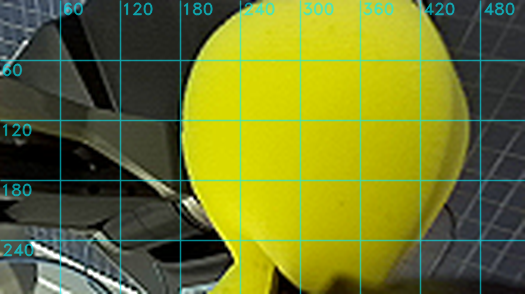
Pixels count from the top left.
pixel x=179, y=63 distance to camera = 14.3in
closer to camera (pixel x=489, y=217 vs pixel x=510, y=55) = pixel x=510, y=55
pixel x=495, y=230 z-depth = 22.8in
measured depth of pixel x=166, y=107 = 15.3in
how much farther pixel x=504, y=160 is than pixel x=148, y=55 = 5.8in
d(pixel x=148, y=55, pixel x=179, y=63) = 2.2in
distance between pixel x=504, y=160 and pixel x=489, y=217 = 5.1in
